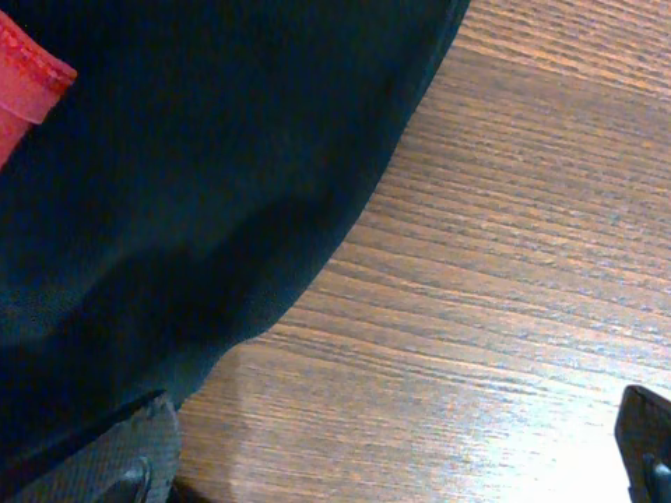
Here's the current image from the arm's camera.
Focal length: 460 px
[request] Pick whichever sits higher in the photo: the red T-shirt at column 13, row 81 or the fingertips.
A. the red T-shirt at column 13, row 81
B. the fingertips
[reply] A
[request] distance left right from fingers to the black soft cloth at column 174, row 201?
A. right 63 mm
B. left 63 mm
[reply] B
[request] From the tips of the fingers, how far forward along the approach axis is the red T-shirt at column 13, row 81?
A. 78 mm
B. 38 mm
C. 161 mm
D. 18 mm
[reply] B
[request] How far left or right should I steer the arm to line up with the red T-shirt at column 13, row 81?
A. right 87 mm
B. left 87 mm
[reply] B
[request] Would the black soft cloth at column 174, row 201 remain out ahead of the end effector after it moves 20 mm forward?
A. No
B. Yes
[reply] B
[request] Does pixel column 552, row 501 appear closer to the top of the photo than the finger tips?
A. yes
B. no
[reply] B
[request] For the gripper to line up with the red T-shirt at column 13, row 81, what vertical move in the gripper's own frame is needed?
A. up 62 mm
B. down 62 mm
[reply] A
